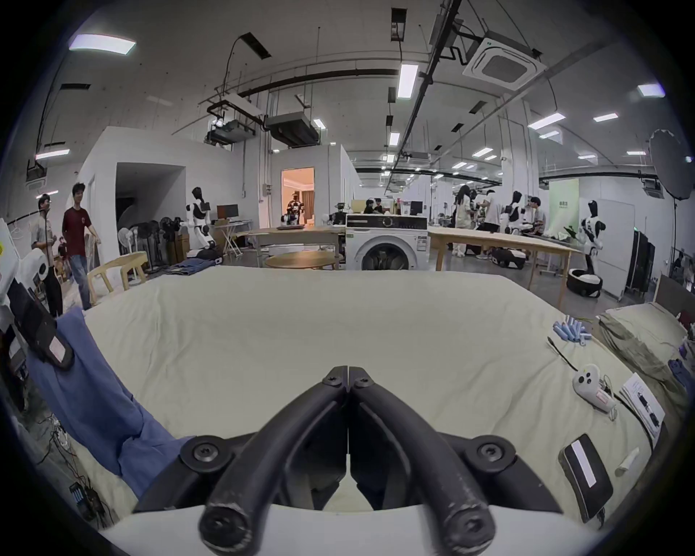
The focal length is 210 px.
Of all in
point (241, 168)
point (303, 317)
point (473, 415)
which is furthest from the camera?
point (241, 168)

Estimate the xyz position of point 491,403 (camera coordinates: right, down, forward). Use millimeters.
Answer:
(238, 206, 243)

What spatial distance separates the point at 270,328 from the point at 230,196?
246.90 inches

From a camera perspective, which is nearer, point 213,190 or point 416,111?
point 416,111

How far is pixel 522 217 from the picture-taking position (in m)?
2.847

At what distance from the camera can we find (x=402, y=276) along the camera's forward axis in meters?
0.952

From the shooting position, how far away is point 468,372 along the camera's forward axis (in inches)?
12.81

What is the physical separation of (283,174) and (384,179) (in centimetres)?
381.4

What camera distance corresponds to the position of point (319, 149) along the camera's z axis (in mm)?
5603

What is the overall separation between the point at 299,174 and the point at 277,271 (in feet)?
20.883

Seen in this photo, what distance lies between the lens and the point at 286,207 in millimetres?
6504

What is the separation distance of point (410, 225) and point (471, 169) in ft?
25.868

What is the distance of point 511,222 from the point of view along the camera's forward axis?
312.1 centimetres

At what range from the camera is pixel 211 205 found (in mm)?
4501

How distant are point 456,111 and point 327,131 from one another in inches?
206.23

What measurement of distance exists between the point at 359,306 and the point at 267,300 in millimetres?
314

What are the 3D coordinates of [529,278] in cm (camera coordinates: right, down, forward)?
(326.8, 1.1, 276.2)

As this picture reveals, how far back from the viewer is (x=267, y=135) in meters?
5.264

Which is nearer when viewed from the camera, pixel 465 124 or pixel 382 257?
pixel 382 257

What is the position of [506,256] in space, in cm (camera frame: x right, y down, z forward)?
(303.9, -41.7, 316.2)

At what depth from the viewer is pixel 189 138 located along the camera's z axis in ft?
11.468

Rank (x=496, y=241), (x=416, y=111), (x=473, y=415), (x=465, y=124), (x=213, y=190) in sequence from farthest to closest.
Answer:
(x=465, y=124) > (x=213, y=190) > (x=416, y=111) > (x=496, y=241) > (x=473, y=415)

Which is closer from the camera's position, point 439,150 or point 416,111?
point 416,111
